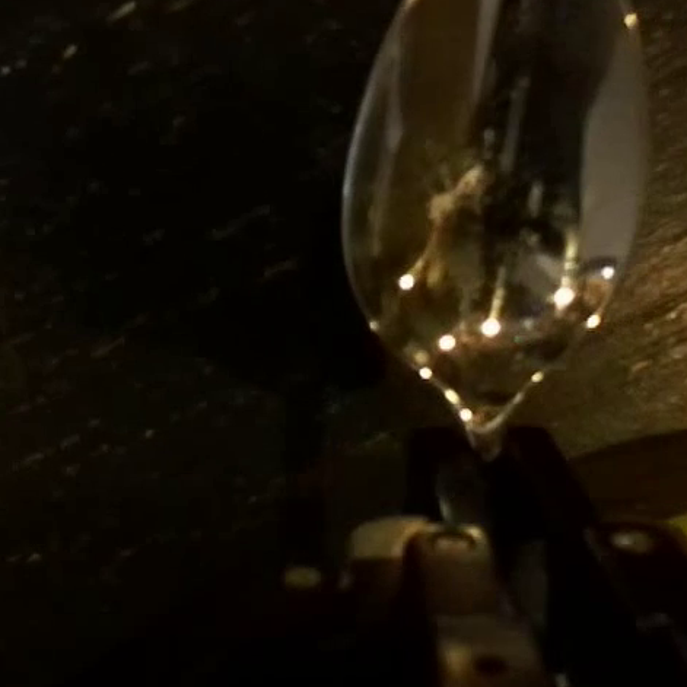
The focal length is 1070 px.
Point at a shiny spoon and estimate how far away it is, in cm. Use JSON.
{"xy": [499, 150], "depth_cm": 14.8}
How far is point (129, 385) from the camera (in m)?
0.208
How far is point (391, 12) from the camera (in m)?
0.187
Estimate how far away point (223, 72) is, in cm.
18.9
